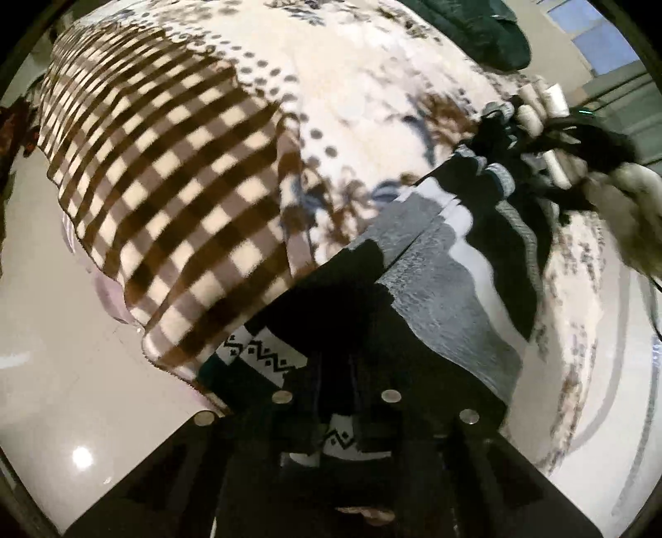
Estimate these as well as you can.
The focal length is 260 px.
Input: Is the camera more than 20 inches away from the spot at pixel (x=442, y=196)? Return a boolean.
Output: false
Input: Camera distance of the spot at pixel (x=351, y=143)? Tell me briefly.
Output: That's 7.0 inches.
Input: Please tell me the depth of the spot at pixel (x=171, y=180) as seen from the camera. Tell me briefly.
Output: Roughly 4.9 inches from the viewpoint.
Input: Pick the nearer of the spot at pixel (x=432, y=206) and the spot at pixel (x=166, y=329). Tell me briefly.
Output: Looks like the spot at pixel (x=166, y=329).
Input: Which is further into the scene, the spot at pixel (x=165, y=314) or the spot at pixel (x=530, y=369)? Tell me briefly.
Output: The spot at pixel (x=530, y=369) sits farther back.
